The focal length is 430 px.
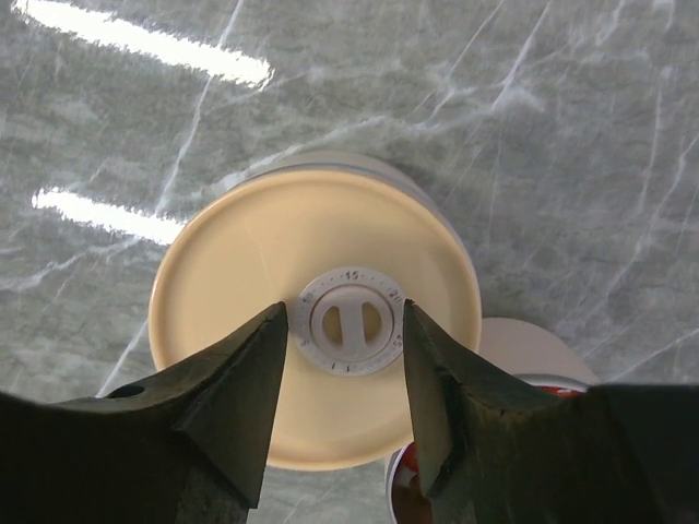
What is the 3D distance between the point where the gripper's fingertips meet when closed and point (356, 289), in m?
0.010

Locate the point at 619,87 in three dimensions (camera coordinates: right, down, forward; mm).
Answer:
(118, -78, 192)

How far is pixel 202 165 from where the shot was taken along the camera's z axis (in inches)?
8.03

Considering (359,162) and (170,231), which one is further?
(170,231)

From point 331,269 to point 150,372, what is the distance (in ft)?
0.514

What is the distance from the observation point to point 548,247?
217 mm

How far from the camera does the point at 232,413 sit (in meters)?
0.088

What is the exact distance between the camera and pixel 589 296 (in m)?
0.226

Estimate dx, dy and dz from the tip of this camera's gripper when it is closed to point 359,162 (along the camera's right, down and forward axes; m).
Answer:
(0.006, -0.056, 0.017)

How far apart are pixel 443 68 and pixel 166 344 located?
161mm

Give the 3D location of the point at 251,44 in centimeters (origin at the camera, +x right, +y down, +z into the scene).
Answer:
(-4.6, -9.4, 18.7)

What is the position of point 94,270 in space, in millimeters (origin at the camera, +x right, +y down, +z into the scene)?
(-137, 5, 222)

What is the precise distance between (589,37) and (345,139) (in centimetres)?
11.5

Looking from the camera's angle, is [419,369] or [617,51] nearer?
[419,369]

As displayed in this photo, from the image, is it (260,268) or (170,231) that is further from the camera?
(170,231)

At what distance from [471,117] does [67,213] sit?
0.202m

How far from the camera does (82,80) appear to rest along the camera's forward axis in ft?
0.629

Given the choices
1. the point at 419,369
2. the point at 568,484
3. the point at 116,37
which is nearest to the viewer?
the point at 568,484

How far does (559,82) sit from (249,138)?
5.64 inches

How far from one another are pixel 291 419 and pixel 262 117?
0.132 metres

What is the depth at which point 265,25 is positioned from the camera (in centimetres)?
18.4

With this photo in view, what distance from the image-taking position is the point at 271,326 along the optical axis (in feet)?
0.408

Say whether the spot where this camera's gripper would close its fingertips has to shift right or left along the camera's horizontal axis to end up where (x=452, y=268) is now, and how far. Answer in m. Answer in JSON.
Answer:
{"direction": "right", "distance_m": 0.037}

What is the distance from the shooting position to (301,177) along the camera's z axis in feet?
0.436

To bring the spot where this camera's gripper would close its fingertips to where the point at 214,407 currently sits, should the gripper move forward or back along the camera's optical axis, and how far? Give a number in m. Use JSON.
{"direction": "back", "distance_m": 0.072}

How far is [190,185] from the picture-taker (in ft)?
0.680

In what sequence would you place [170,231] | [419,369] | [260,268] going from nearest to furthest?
[419,369] → [260,268] → [170,231]
